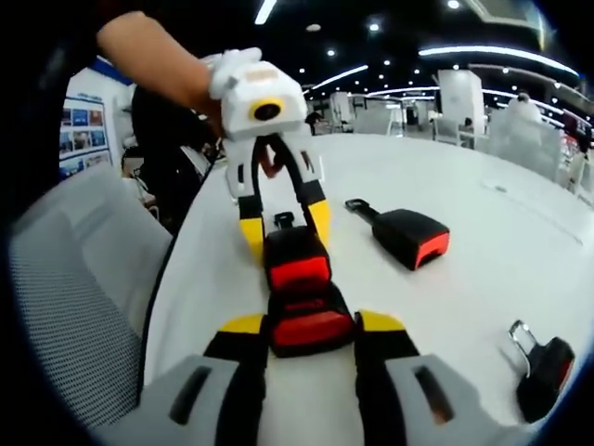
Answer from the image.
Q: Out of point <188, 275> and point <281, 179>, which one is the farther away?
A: point <281, 179>
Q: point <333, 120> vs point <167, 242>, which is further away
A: point <333, 120>
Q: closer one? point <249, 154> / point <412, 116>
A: point <249, 154>
